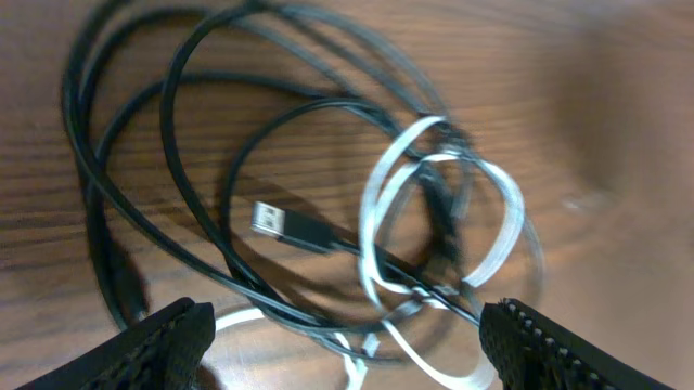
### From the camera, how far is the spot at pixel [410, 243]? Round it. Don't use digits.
Twenty centimetres

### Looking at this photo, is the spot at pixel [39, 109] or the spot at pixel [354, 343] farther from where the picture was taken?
The spot at pixel [354, 343]

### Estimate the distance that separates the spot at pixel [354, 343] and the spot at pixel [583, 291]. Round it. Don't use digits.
Twenty-two centimetres

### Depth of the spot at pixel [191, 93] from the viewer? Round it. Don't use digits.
Fifteen centimetres

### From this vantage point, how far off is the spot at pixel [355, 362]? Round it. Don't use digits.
Eighteen centimetres

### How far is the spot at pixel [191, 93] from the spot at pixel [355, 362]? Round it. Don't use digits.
Fifteen centimetres

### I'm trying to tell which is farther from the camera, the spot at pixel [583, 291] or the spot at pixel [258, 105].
The spot at pixel [583, 291]

